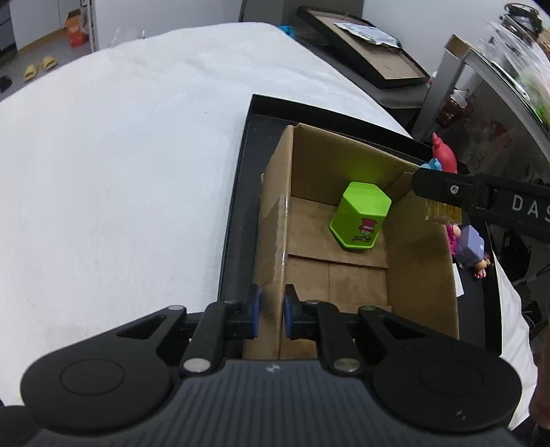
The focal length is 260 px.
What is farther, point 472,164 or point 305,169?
point 472,164

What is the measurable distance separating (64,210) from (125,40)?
1.296m

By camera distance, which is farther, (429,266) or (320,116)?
(320,116)

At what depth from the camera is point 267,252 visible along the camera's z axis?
0.166 meters

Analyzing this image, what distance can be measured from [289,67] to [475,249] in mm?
462

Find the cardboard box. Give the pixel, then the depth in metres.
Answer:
(344, 254), 0.258 metres

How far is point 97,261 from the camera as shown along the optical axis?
0.206 meters

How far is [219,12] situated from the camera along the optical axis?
1128mm

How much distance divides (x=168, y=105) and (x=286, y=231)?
29.8 cm

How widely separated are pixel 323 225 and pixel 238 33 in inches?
20.64

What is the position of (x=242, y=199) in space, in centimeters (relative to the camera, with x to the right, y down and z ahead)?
(-3.2, -3.2, 27.1)

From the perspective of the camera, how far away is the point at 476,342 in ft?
0.867

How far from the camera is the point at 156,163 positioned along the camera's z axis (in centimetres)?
27.2

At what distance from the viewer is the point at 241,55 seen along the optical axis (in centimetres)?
42.6

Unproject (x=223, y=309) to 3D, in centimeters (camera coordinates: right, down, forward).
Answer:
(-1.9, 3.1, 9.5)

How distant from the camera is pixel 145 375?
0.167 ft

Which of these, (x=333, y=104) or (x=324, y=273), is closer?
(x=324, y=273)

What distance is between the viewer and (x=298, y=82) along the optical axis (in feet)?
1.368
